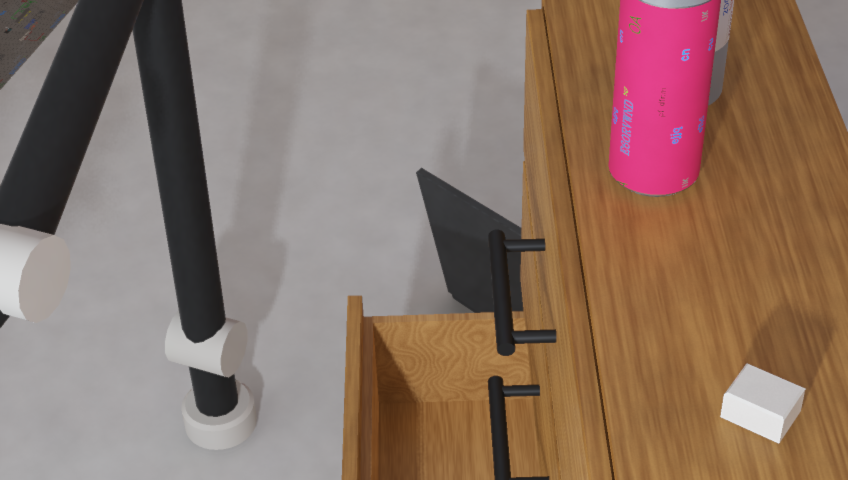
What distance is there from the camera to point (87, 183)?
173.4cm

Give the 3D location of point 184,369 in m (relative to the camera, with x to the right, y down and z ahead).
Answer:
(-0.248, 0.134, 1.495)

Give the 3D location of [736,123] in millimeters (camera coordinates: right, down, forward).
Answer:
(192, -71, 885)

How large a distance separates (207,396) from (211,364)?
2.30 inches

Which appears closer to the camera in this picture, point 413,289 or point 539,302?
point 539,302

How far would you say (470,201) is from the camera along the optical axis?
1.377 m

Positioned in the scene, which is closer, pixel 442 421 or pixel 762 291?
pixel 762 291

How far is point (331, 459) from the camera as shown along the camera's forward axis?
4.587 feet

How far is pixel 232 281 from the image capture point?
62.79 inches

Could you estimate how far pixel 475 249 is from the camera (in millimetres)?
1434

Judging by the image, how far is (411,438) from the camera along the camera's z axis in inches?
48.22

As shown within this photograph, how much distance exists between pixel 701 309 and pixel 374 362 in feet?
1.554

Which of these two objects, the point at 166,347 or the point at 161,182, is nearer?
the point at 161,182

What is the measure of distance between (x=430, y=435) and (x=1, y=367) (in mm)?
527

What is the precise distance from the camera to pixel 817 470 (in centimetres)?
67.8

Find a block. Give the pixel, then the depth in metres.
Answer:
(762,403), 0.686 metres

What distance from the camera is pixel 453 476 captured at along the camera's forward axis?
119.2cm

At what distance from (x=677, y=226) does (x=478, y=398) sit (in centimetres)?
47.4
